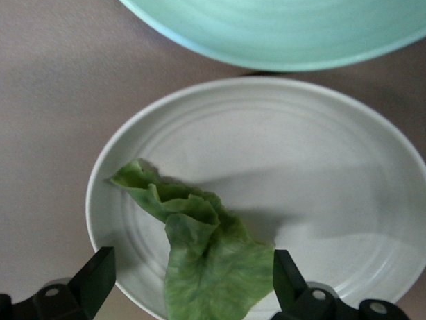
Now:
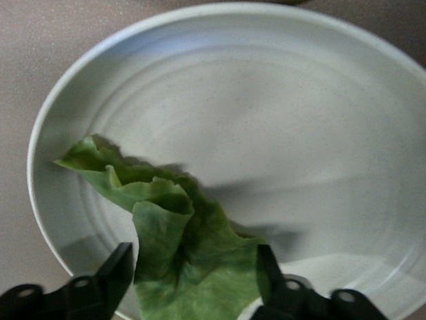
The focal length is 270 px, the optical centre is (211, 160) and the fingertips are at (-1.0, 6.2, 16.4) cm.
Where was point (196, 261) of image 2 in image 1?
[216, 263]
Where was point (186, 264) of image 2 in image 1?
[208, 266]
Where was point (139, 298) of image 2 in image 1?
[168, 294]
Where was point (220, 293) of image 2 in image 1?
[233, 292]
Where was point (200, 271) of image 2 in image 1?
[219, 272]
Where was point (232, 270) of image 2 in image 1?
[245, 272]
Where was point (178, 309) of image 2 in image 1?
[199, 305]
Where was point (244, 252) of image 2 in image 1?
[256, 257]
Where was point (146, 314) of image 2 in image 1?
[172, 309]
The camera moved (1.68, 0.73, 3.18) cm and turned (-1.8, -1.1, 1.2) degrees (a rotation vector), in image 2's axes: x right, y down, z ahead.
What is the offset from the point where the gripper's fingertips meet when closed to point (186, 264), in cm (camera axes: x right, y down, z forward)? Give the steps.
Match in image 1: (208, 266)
Lens distortion: small
Corrected for the turn = (208, 266) rotated by (1.8, 1.1, -1.2) degrees = (215, 256)
Shift in x = 215 − 186 = 29 px
Pixels from centre = 215 − 211 = 4 px
Depth = (focal length × move right − pixels from centre × move ahead) / shift = (270 × 1.68 − 4 × 3.18) / 29 = (453.6 − 12.72) / 29 = 440.88 / 29 = 15.2 cm
Right of the camera = (x − centre x) × depth / focal length = (186 − 211) × 15.2 / 270 = -1.4 cm
Down from the camera = (y − centre y) × depth / focal length = (264 − 160) × 15.2 / 270 = 5.9 cm
Offset = (right, down, depth) − fingertips = (-1.4, 5.9, 15.2) − (-1.0, 6.2, 16.4) = (-0.4, -0.3, -1.2) cm
If I closed now, would that point be between the fingertips? yes
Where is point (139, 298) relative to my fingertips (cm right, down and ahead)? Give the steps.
Match in image 1: (168, 294)
Lens distortion: small
Corrected for the turn = (168, 294) rotated by (1.8, 1.1, -1.2) degrees = (177, 284)
Shift in x = 177 − 139 = 38 px
Pixels from centre = 177 − 211 = -34 px
Depth = (focal length × move right − pixels from centre × move ahead) / shift = (270 × 1.68 − (-34) × 3.18) / 38 = (453.6 − (-108.12)) / 38 = 561.72 / 38 = 14.8 cm
Right of the camera = (x − centre x) × depth / focal length = (139 − 211) × 14.8 / 270 = -3.9 cm
Down from the camera = (y − centre y) × depth / focal length = (298 − 160) × 14.8 / 270 = 7.6 cm
Offset = (right, down, depth) − fingertips = (-3.9, 7.6, 14.8) − (-1.0, 6.2, 16.4) = (-2.9, 1.4, -1.6) cm
If I closed now, would that point be between the fingertips? maybe
